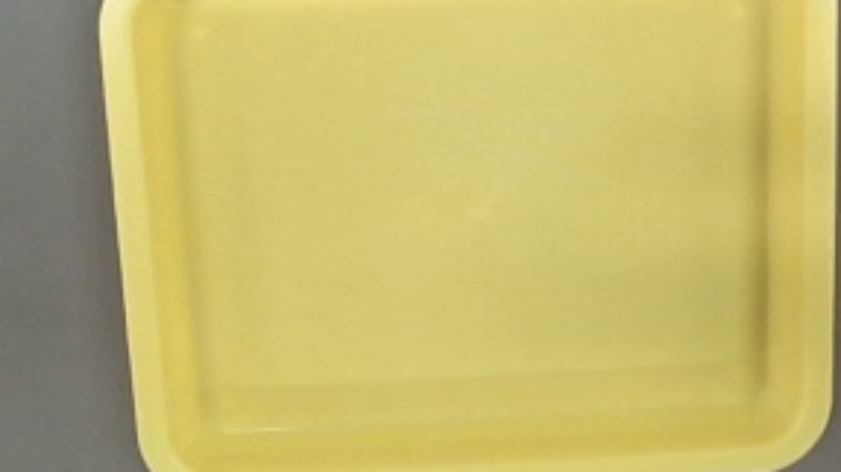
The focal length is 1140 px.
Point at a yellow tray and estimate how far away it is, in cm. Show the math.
Pixel: (479, 206)
Edges: (118, 230), (833, 197)
Size in pixels = √((833 - 118)² + (230 - 197)²) = 716 px
Real size ≈ 33.4 cm
Depth = focal length × real size / size in pixels = 1140 × 33.4 / 716 = 53.2 cm
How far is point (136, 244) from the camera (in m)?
0.521
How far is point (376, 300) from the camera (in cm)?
56.0
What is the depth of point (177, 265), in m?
0.544
